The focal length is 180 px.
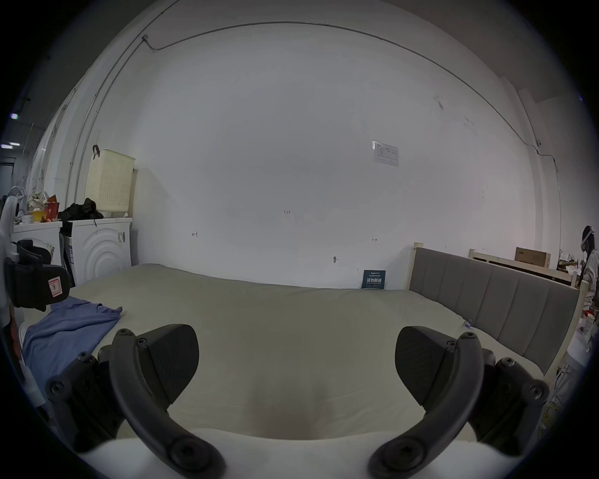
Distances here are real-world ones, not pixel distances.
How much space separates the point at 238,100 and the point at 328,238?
1237 millimetres

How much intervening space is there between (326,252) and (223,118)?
1238 millimetres

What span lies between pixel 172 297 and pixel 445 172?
2.121m

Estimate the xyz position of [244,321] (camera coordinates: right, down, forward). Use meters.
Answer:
(-0.213, 0.314, 0.618)

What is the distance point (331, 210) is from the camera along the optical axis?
44.61 inches

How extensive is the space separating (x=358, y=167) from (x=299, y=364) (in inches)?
46.00

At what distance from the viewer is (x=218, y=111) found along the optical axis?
1.026 m

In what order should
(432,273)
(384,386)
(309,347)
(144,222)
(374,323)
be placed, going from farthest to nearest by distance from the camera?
(144,222) > (432,273) > (374,323) > (309,347) > (384,386)

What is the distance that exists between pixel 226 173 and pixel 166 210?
553mm

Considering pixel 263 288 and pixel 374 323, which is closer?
pixel 374 323

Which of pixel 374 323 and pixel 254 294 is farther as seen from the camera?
pixel 254 294

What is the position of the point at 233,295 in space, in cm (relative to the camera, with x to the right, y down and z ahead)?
(-34.2, 28.6, 84.7)

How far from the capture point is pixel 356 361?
1.427ft

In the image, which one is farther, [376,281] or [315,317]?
[376,281]

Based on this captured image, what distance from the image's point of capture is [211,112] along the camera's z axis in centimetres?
102.3

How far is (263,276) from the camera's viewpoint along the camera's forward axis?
3.772 ft

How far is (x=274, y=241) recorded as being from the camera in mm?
1135

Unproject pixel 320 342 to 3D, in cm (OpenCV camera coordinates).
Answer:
(7.2, 34.6, 53.1)

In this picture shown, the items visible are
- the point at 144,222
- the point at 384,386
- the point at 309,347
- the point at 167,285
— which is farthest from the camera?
the point at 144,222

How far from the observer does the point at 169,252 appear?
1113mm

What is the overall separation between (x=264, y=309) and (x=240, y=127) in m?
1.181

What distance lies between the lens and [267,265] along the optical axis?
1.145 m

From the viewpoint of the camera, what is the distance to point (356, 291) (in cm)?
107.1
